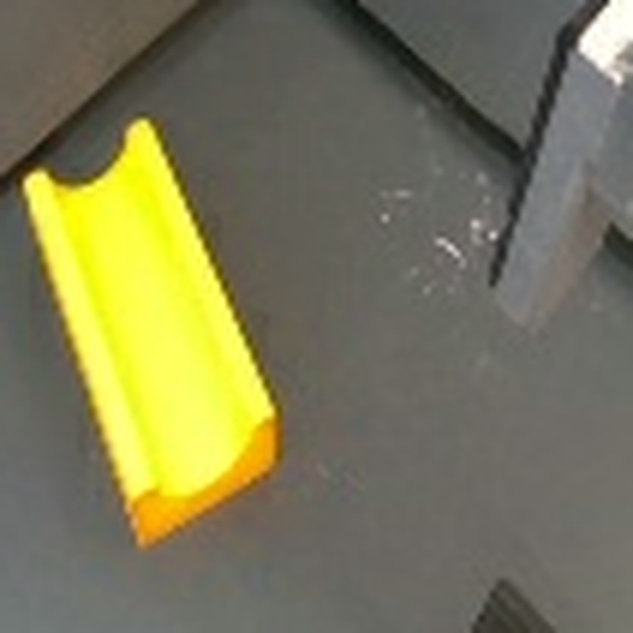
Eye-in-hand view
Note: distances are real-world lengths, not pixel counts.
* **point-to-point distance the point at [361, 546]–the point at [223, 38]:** 17.2 cm.
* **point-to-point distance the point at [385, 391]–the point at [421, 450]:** 2.0 cm.
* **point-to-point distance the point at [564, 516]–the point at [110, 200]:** 17.2 cm.
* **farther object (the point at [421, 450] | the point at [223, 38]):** The point at [223, 38].
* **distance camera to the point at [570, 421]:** 32.1 cm.
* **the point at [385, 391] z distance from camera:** 32.2 cm.
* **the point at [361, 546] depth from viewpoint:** 30.0 cm.
